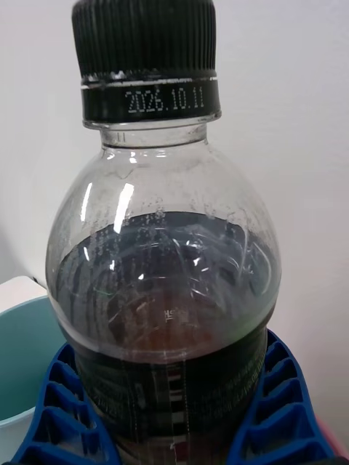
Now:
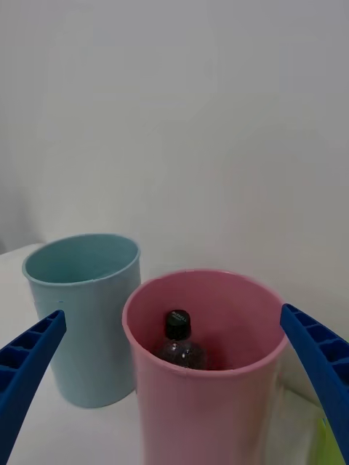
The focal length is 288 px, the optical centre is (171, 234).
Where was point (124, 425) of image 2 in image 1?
out of view
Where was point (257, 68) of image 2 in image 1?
[253, 29]
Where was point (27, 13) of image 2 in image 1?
out of view
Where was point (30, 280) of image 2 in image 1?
out of view
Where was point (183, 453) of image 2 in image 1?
out of view
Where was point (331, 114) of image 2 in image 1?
out of view
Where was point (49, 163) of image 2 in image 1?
[10, 188]
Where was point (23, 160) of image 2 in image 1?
out of view
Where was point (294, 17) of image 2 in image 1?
out of view
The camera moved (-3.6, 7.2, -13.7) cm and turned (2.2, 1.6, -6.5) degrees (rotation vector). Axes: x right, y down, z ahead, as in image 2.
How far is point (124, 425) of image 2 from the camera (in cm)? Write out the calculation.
Same point in image 1: out of view, so can't triangulate
Depth by eye ≈ 40.1 cm
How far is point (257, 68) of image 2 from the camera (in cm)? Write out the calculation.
Same point in image 1: (253, 29)
Lens distortion: too large to triangulate
Depth by eye ≈ 34.3 cm
